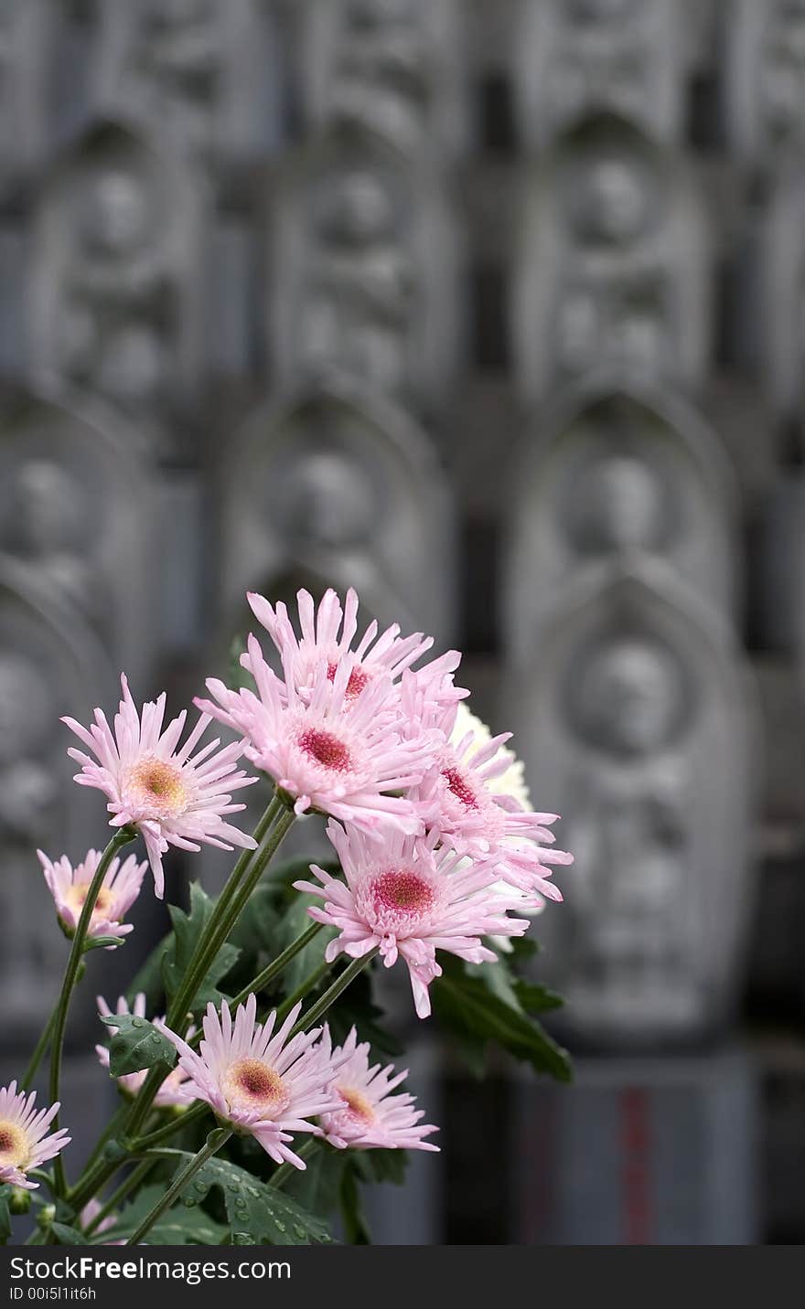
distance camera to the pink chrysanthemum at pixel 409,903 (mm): 514
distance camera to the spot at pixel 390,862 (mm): 520
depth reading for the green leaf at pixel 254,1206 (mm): 536
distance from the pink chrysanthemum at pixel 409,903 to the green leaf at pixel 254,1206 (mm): 96
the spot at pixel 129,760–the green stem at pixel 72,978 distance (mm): 65
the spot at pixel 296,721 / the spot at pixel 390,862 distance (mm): 45
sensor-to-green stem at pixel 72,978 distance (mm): 550
